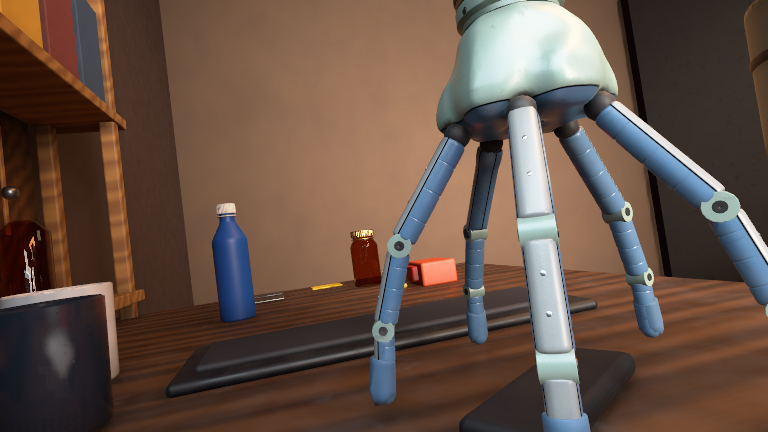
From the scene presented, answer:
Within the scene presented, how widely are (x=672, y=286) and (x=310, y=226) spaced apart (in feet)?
8.39

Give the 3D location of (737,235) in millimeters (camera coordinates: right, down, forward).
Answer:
(151, 8, 182)

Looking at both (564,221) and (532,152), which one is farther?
(564,221)

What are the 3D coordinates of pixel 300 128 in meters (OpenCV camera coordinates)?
(-0.579, -0.607, 2.954)

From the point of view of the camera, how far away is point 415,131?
3169 mm

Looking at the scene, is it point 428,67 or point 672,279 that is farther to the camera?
point 428,67

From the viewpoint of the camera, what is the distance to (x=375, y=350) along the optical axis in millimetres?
239

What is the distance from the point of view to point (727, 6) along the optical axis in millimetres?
2818

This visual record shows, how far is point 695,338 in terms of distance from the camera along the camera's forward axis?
12.51 inches

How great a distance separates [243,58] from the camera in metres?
2.89

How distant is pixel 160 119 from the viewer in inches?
88.65

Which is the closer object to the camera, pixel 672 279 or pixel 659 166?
pixel 659 166

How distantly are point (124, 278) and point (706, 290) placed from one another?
3.342 feet

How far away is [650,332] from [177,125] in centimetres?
296.9

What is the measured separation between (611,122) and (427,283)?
0.60 meters

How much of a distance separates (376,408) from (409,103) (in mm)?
3065

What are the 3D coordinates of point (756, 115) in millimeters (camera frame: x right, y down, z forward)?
(2387, -644, 2730)

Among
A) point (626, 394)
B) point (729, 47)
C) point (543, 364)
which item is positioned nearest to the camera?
point (543, 364)

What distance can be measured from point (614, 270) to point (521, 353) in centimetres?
367.6

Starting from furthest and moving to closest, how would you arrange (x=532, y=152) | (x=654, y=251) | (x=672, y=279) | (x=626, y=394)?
(x=654, y=251) > (x=672, y=279) > (x=626, y=394) > (x=532, y=152)

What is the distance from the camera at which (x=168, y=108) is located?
2494mm

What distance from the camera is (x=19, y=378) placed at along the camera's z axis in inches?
10.33

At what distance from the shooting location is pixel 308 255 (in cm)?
290.4
